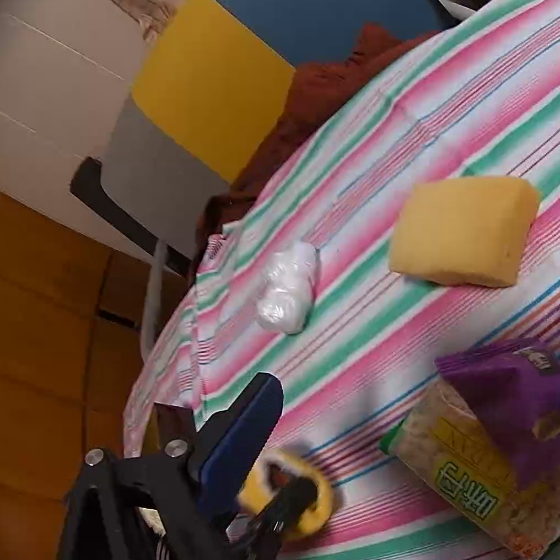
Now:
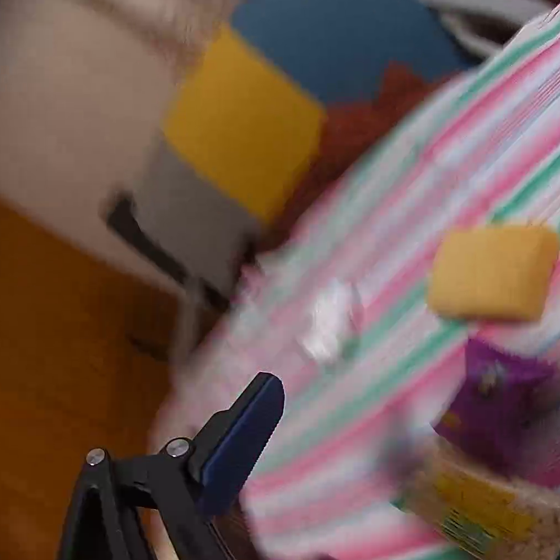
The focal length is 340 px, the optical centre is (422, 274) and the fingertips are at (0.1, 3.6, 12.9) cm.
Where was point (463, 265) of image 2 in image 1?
[432, 220]
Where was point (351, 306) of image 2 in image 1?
[311, 266]
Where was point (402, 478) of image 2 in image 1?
[368, 449]
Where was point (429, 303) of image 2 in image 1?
[393, 260]
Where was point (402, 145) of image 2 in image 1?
[372, 99]
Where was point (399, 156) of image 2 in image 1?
[368, 110]
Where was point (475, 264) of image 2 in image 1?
[444, 219]
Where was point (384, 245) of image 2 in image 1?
[348, 201]
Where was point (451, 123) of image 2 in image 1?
[425, 76]
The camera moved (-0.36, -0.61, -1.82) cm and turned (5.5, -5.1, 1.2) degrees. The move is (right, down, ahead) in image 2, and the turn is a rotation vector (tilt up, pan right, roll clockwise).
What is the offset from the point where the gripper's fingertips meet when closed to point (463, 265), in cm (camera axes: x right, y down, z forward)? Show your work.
Match in image 1: (432, 220)
Lens distortion: small
With the camera's turn undone = (432, 220) rotated by (-5.5, 5.1, -1.2) degrees = (461, 252)
Shift in y = 252 - 265 = -13 px
Pixels from centre = 252 - 274 = -22 px
Depth = (focal length · move down - pixels from centre · move ahead) / shift = (340 · (-0.61) - (-22) · (-1.82)) / (-13) = (-207.4 - 40.04) / (-13) = -247.44 / (-13) = 19.0 cm
Right of the camera = (x - centre x) · depth / focal length = (463 - 422) · 19.0 / 340 = 2.3 cm
Down from the camera = (y - centre y) · depth / focal length = (265 - 274) · 19.0 / 340 = -0.5 cm
From the fingertips = (right, down, depth) - fingertips = (2.3, -0.5, 19.0) - (0.1, 3.6, 12.9) = (2.2, -4.1, 6.1) cm
Would the fingertips close on that exact spot? no
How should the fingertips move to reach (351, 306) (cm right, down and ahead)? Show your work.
Match in image 1: (311, 266)
Lens distortion: small
With the camera's turn undone = (311, 266) rotated by (-5.5, 5.1, -1.2) degrees = (344, 300)
Shift in x = 344 - 351 = -7 px, too small to triangulate
Estimated depth ≈ 27.2 cm
Right of the camera = (x - centre x) · depth / focal length = (351 - 422) · 27.2 / 340 = -5.7 cm
Down from the camera = (y - centre y) · depth / focal length = (306 - 274) · 27.2 / 340 = 2.6 cm
From the fingertips = (right, down, depth) - fingertips = (-5.7, 2.6, 27.2) - (0.1, 3.6, 12.9) = (-5.8, -1.0, 14.3) cm
Would the fingertips close on that exact spot? no
